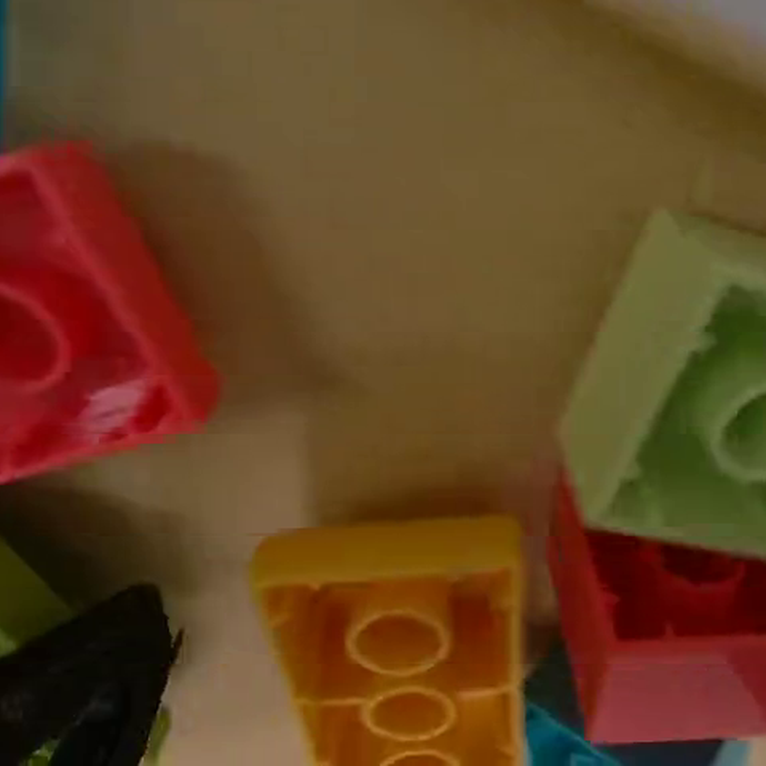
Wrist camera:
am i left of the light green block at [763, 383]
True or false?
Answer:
true
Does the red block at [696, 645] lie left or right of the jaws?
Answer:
right
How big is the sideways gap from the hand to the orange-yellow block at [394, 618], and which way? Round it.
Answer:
left 1 centimeter
